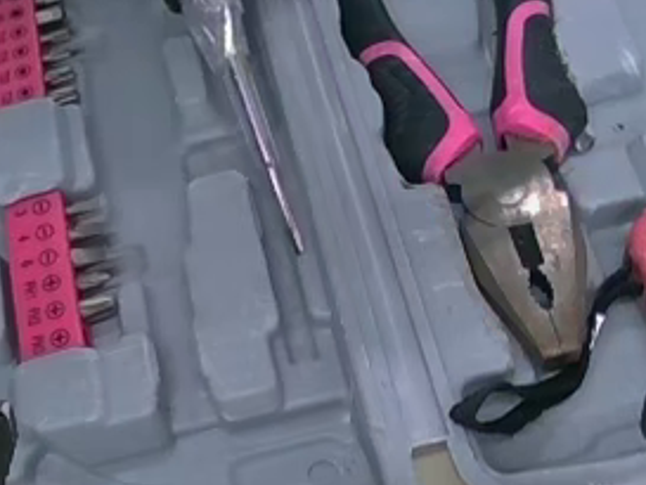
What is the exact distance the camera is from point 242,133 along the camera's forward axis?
0.252 meters

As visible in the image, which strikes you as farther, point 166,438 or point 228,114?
point 228,114

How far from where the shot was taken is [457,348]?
20.7cm

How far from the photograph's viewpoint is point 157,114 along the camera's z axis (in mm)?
263

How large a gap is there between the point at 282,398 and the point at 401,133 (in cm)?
7.4

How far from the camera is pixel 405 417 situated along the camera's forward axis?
0.200 metres

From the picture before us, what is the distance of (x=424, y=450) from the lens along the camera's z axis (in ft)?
0.670

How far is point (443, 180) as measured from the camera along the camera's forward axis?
9.16 inches

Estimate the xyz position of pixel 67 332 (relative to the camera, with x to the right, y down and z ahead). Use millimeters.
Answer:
(-62, 22, 217)

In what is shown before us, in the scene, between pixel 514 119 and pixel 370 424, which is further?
pixel 514 119

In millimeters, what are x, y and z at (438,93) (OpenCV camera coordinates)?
(28, -37, 241)

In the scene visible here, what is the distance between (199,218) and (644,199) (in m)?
0.108

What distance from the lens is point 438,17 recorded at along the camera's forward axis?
0.270 meters

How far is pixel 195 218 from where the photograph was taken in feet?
0.768

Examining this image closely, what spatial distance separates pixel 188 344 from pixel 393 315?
52 millimetres

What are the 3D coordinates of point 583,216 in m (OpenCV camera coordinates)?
(0.062, -0.006, 0.230)

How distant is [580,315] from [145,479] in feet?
0.350

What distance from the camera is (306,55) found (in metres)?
0.251

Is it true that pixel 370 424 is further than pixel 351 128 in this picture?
No

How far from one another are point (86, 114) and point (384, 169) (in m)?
0.091

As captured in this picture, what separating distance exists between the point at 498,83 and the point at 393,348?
78 mm
